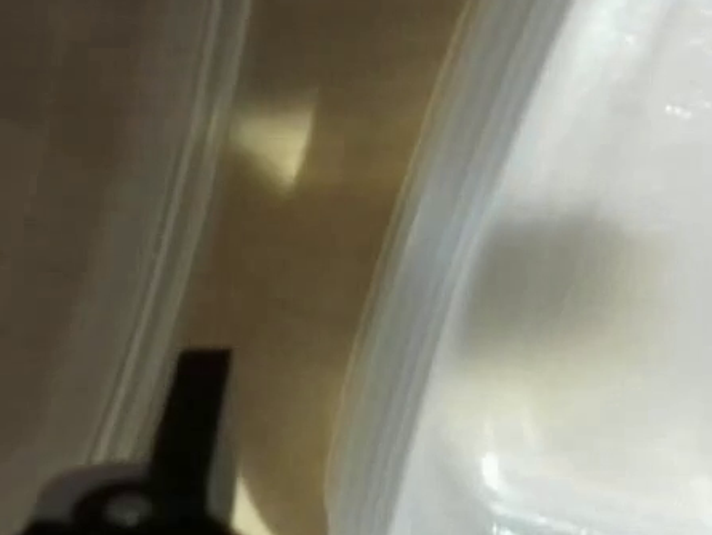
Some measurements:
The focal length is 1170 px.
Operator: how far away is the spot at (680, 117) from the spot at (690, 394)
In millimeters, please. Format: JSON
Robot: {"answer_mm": 69}
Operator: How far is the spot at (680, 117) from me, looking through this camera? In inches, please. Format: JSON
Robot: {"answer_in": 10.2}
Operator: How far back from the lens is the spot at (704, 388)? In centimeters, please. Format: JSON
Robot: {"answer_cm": 28.3}
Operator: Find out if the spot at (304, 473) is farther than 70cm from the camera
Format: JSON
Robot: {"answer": false}
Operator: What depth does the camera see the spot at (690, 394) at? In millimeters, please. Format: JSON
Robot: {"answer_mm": 284}
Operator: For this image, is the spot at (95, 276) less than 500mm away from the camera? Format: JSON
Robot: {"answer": true}
